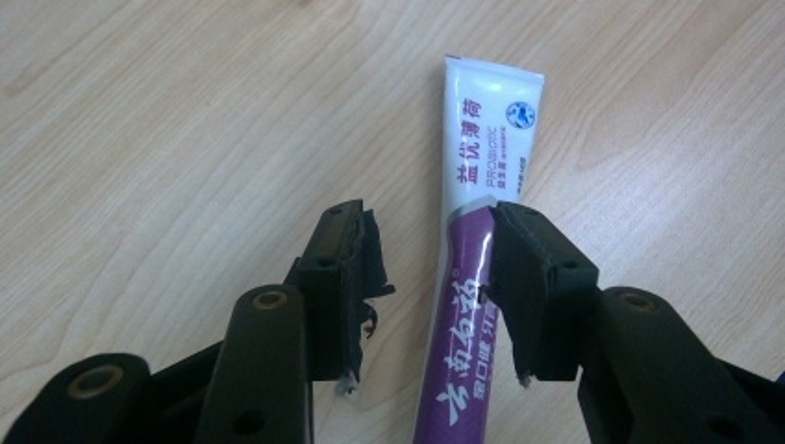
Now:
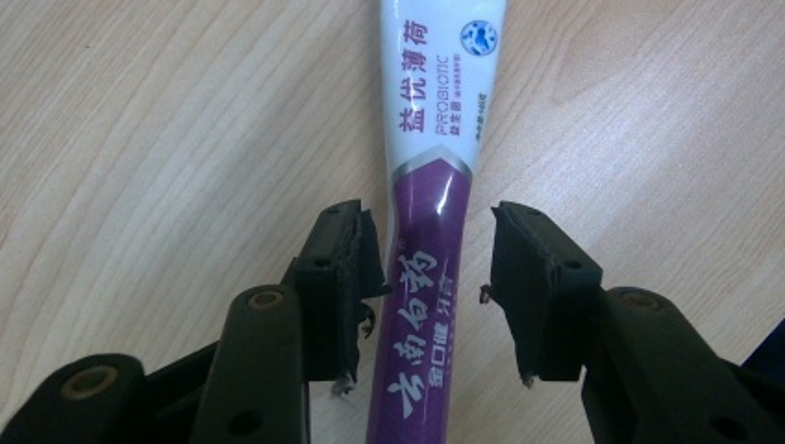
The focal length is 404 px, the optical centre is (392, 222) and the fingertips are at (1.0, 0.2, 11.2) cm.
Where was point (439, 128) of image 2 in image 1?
[489, 182]
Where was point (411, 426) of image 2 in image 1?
[456, 433]
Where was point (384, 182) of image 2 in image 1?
[437, 224]
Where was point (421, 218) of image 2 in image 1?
[471, 253]
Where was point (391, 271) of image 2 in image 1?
[443, 294]
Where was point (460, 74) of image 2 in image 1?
[505, 142]
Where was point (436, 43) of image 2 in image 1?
[487, 117]
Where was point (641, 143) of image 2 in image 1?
[652, 205]
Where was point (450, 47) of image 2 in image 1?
[498, 120]
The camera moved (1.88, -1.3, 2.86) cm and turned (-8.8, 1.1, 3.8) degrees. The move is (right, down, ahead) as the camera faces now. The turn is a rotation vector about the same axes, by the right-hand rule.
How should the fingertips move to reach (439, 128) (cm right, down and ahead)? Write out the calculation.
Match in image 1: (489, 182)
Lens distortion: small
Corrected for the turn = (489, 182) rotated by (8.8, -1.1, -3.8) degrees = (478, 112)
Parallax in x = 478 − 439 = 39 px
Pixels from centre = 478 − 392 = 86 px
Depth = (focal length × move right − pixels from centre × move ahead) ÷ parallax = (404 × 1.88 − 86 × 2.86) ÷ 39 = (759.52 − 245.96) ÷ 39 = 513.56 ÷ 39 = 13.2 cm
Right of the camera = (x − centre x) × depth ÷ focal length = (439 − 392) × 13.2 ÷ 404 = 1.5 cm
Down from the camera = (y − centre y) × depth ÷ focal length = (128 − 222) × 13.2 ÷ 404 = -3.1 cm
From the fingertips = (right, down, depth) − fingertips = (1.5, -3.1, 13.2) − (1.0, 0.2, 11.2) = (0.5, -3.3, 2.0) cm
Between the fingers? no
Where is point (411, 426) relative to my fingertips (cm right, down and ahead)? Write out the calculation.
Match in image 1: (456, 433)
Lens distortion: small
Corrected for the turn = (456, 433) rotated by (8.8, -1.1, -3.8) degrees = (455, 355)
Parallax in y = 355 − 426 = -71 px
Pixels from centre = 355 − 222 = 133 px
Depth = (focal length × move down − pixels from centre × move ahead) ÷ parallax = (404 × (-1.3) − 133 × 2.86) ÷ (-71) = (-525.2 − 380.38) ÷ (-71) = -905.58 ÷ (-71) = 12.8 cm
Right of the camera = (x − centre x) × depth ÷ focal length = (411 − 392) × 12.8 ÷ 404 = 0.6 cm
Down from the camera = (y − centre y) × depth ÷ focal length = (426 − 222) × 12.8 ÷ 404 = 6.5 cm
From the fingertips = (right, down, depth) − fingertips = (0.6, 6.5, 12.8) − (1.0, 0.2, 11.2) = (-0.4, 6.3, 1.6) cm
Between the fingers? no
